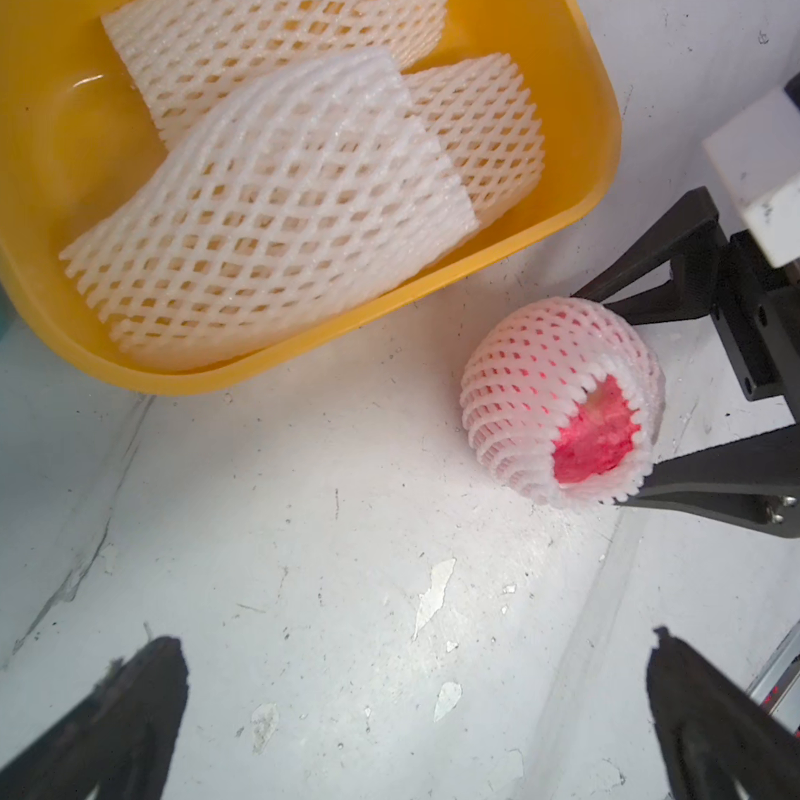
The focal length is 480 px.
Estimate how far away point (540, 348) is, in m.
0.190
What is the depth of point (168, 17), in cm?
18.0
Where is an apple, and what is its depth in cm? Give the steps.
Position in the image: (595, 442)
Opposite edges: (560, 484), (628, 400)
Size in pixels = √((628 − 560)² + (484 − 400)²) = 108 px
True size ≈ 4.1 cm
Depth = focal length × true size / size in pixels = 480 × 4.1 / 108 = 18.2 cm
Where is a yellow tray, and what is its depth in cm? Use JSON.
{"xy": [565, 125], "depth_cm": 23.2}
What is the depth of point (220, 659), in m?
0.205
